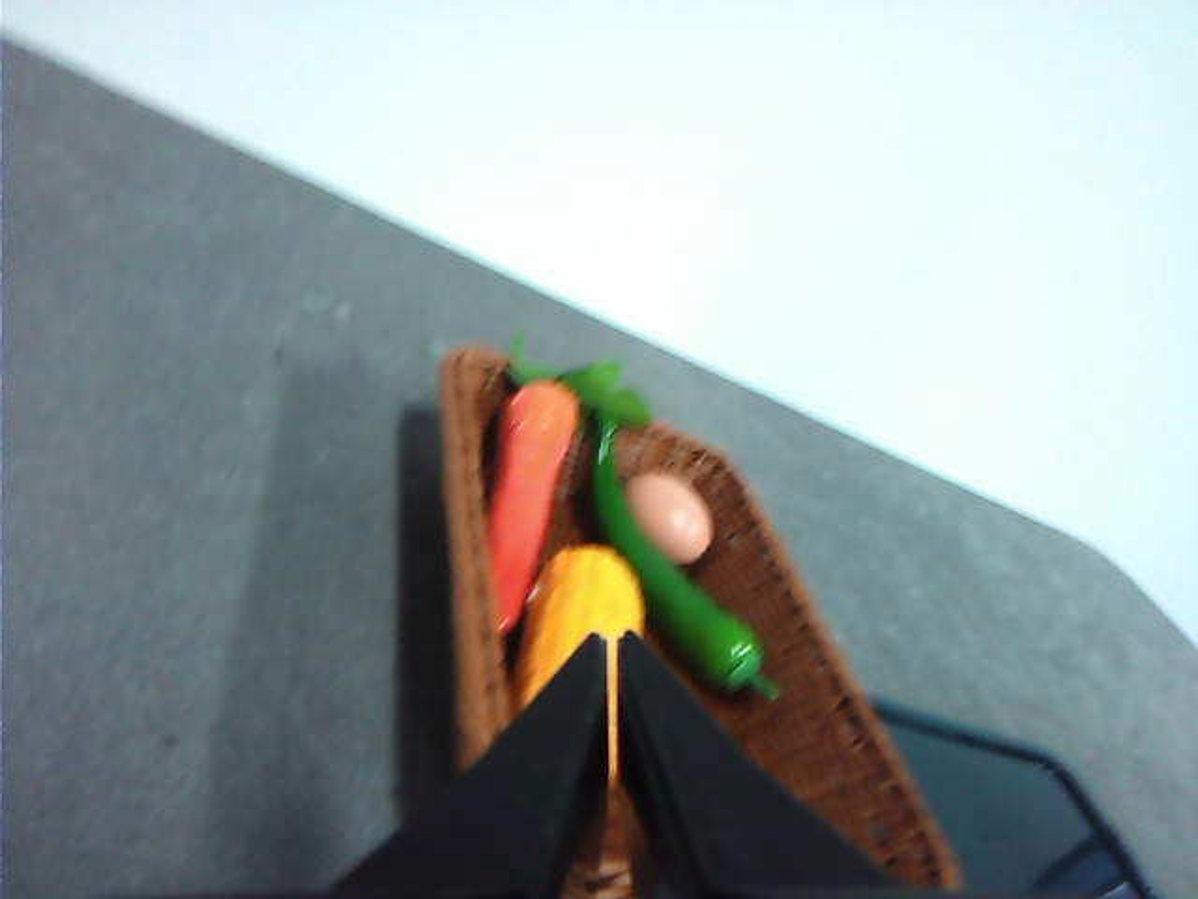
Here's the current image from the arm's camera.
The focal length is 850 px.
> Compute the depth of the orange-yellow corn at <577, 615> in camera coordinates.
About 32.7 centimetres
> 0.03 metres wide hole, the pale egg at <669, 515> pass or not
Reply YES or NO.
NO
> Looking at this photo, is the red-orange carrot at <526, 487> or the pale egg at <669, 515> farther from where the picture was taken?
The pale egg
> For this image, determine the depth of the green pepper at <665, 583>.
About 42.3 centimetres
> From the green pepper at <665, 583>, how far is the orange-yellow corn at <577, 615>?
About 10.3 centimetres
